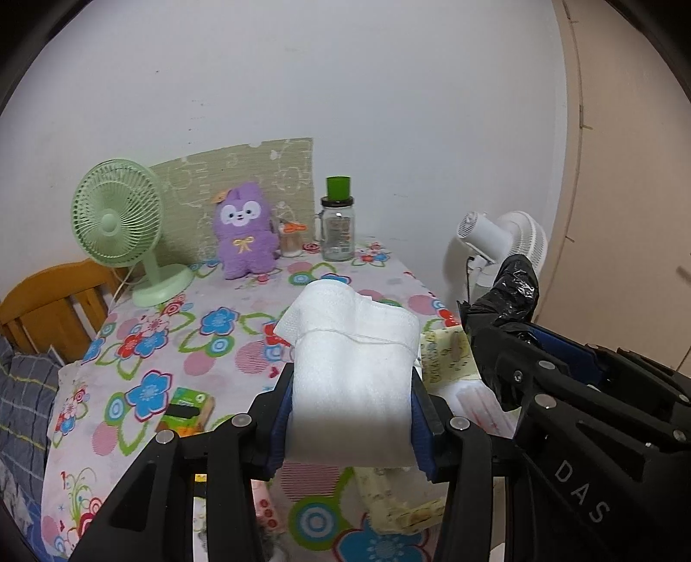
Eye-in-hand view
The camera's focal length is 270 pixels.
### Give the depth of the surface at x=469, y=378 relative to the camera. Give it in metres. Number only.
0.296

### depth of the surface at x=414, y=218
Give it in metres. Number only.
0.761

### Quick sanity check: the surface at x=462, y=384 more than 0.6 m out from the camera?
No

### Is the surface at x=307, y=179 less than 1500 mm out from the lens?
Yes

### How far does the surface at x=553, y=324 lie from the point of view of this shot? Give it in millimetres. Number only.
991

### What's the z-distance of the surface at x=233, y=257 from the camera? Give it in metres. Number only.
0.525

